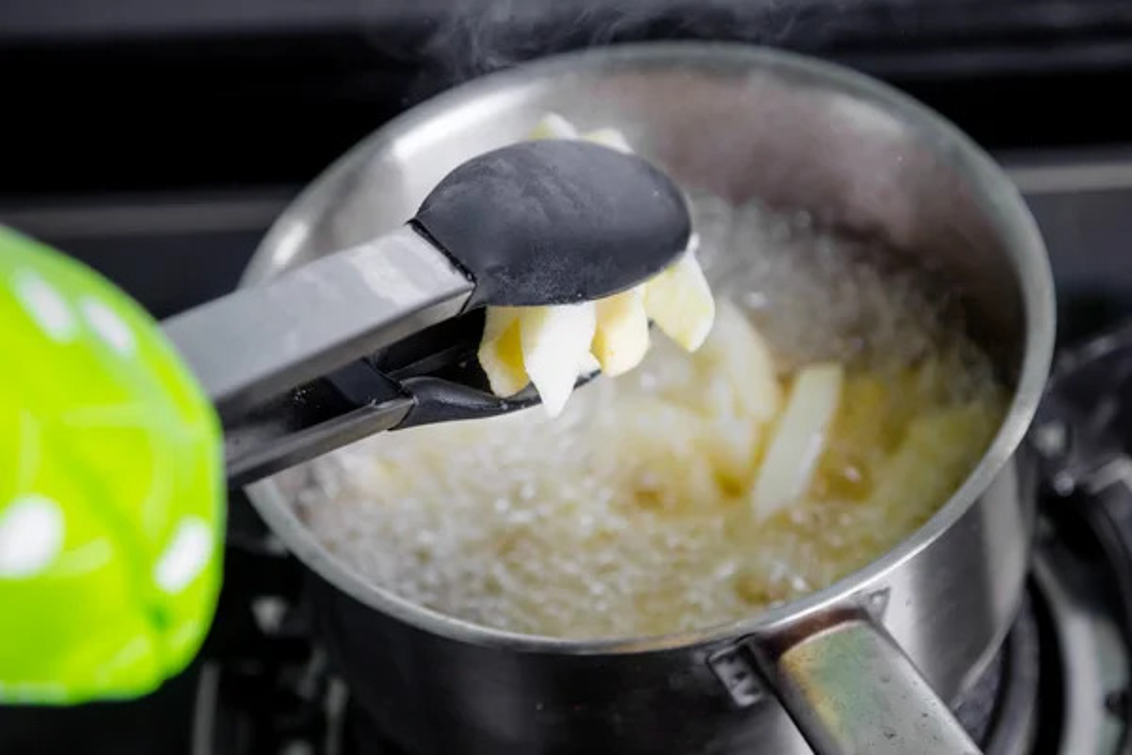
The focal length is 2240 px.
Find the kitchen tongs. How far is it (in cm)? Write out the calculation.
Pixel: (425, 302)
Edges: (217, 408), (666, 178)
Size in the image = √((666 - 217)² + (408 - 178)²) = 504 px
Actual size ≈ 10.1 cm
Depth = focal length × actual size / size in the image = 2240 × 10.1 / 504 = 44.9 cm
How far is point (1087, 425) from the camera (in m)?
0.59
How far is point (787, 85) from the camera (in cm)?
57.3
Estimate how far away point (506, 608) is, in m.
0.52
